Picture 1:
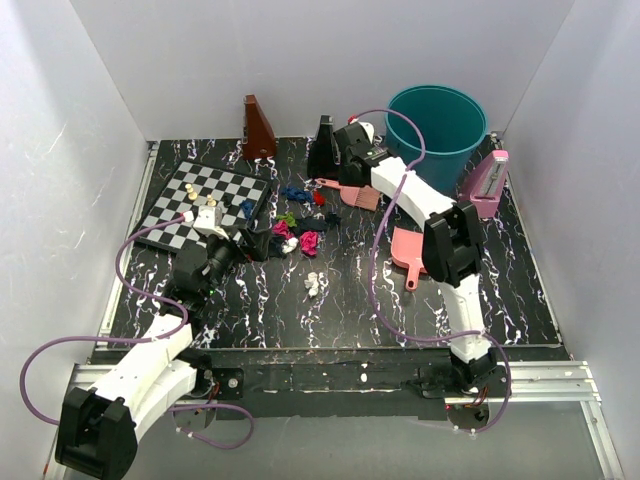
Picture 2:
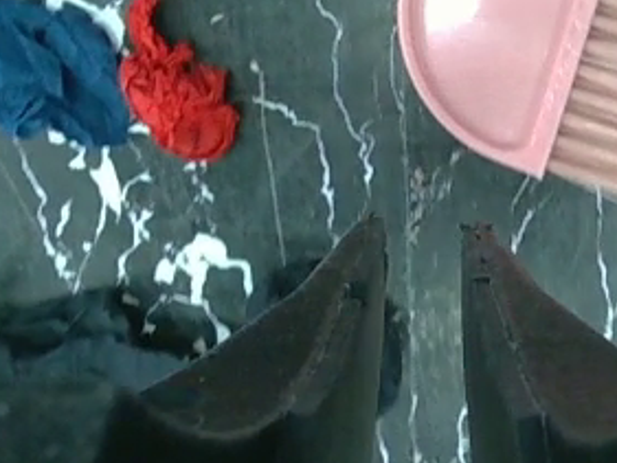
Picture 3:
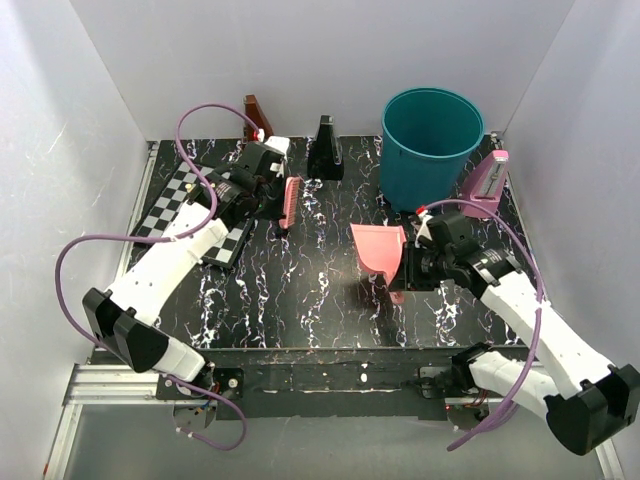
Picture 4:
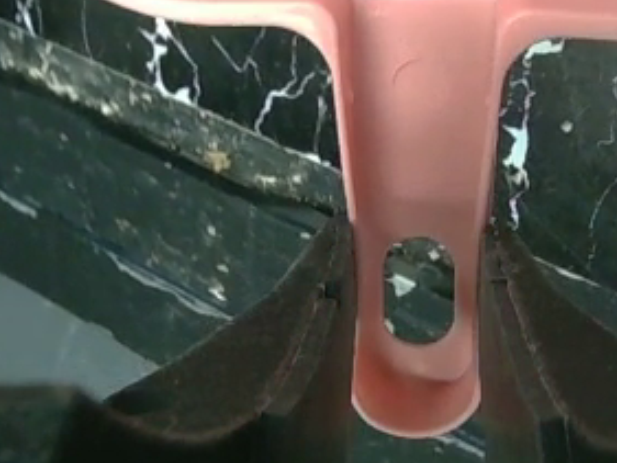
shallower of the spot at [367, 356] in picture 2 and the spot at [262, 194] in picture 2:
the spot at [367, 356] in picture 2
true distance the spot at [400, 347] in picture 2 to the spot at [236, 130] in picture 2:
81 mm
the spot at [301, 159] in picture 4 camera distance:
352 mm
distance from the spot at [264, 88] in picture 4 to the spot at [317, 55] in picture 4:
32 mm
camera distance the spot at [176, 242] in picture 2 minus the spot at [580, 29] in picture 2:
54 mm
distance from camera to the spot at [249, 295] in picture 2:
271 mm
